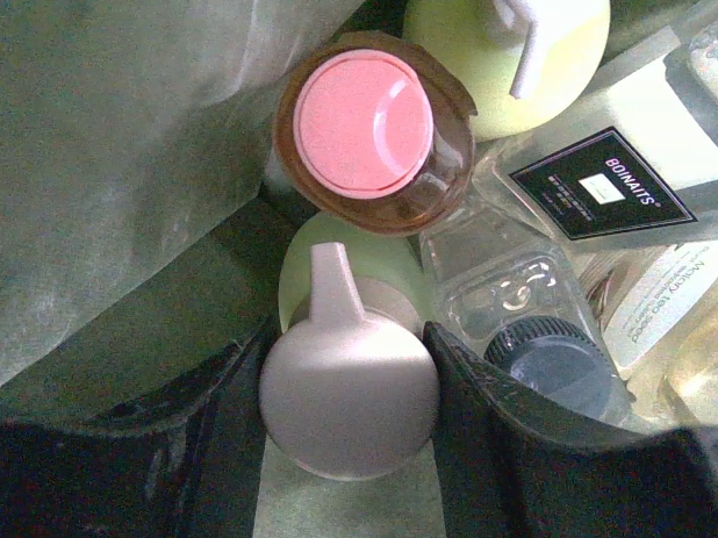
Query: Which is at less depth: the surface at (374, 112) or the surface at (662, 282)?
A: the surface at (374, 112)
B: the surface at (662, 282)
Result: A
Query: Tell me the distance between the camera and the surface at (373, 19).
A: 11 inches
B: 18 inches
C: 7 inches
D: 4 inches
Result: C
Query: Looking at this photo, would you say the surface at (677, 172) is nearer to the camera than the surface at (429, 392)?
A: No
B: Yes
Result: A
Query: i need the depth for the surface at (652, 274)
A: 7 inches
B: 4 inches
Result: A
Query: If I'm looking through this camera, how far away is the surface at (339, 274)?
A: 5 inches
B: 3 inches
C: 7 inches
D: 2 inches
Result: A
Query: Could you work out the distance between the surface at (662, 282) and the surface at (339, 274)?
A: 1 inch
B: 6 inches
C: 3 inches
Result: B
